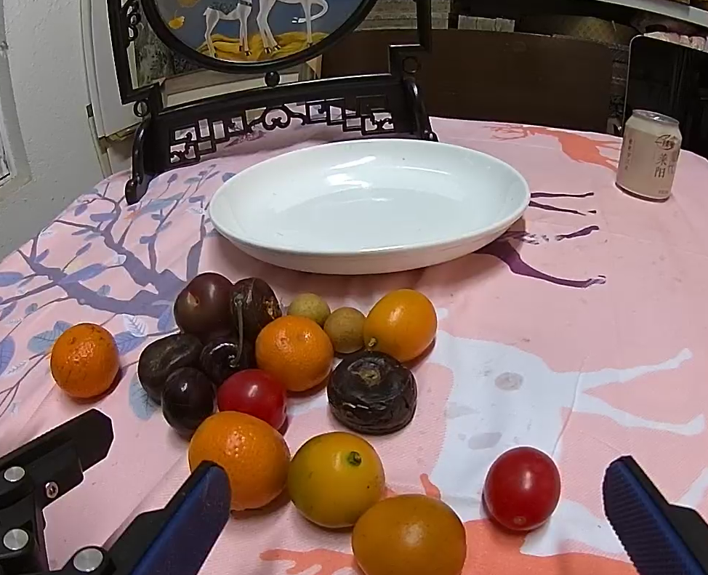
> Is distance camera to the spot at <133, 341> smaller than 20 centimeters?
No
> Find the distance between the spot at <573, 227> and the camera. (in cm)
About 33.7 centimeters
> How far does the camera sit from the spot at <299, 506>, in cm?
About 14.7 centimeters
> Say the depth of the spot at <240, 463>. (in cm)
About 14.9 centimeters
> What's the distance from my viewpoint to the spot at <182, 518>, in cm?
About 8.3 centimeters
